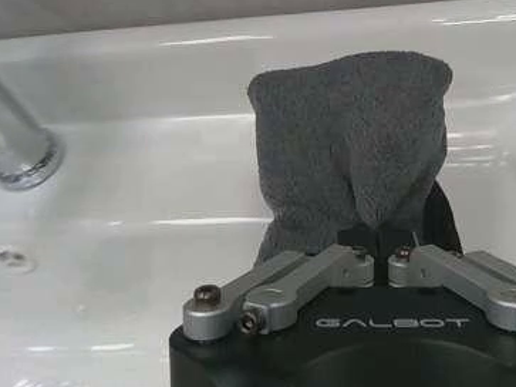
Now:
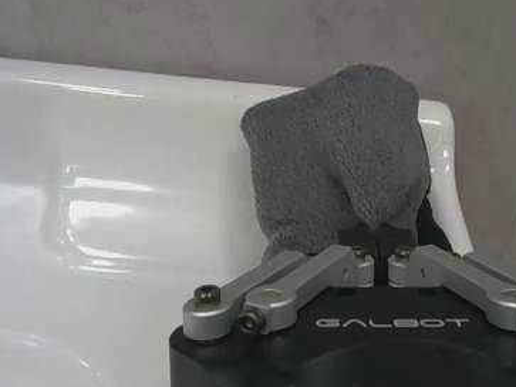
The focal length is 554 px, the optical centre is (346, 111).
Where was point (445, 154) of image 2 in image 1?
out of view
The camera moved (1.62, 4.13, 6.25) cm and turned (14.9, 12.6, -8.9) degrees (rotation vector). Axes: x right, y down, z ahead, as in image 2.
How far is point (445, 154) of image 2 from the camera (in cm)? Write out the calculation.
Match in image 1: out of view, so can't triangulate
Depth ≈ 29.9 cm
